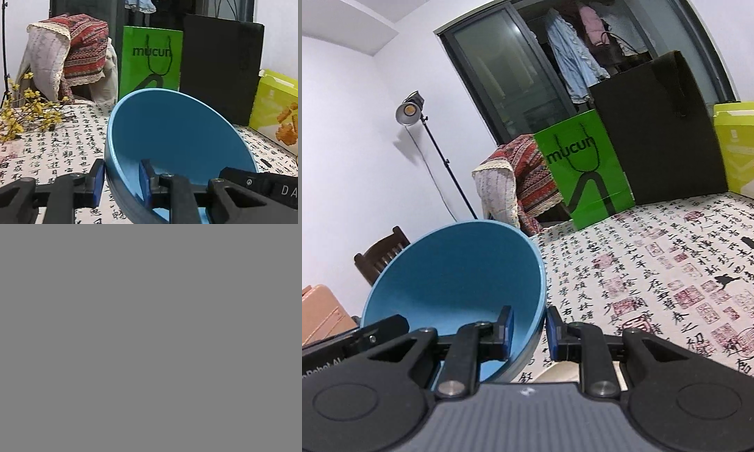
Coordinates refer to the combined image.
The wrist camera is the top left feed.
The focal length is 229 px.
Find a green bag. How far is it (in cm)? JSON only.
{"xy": [151, 58], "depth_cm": 68.7}
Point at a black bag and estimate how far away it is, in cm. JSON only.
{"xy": [221, 67], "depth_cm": 67.4}
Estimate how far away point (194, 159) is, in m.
0.232
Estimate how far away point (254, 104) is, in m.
0.661
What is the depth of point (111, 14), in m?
2.099
